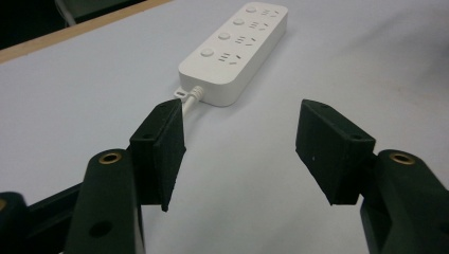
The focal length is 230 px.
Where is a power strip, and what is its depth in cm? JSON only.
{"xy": [218, 69], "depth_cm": 24.6}
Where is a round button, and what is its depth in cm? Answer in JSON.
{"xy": [207, 52], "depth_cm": 26.8}
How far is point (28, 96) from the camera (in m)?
0.286
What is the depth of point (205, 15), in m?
0.408
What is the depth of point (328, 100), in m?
0.250
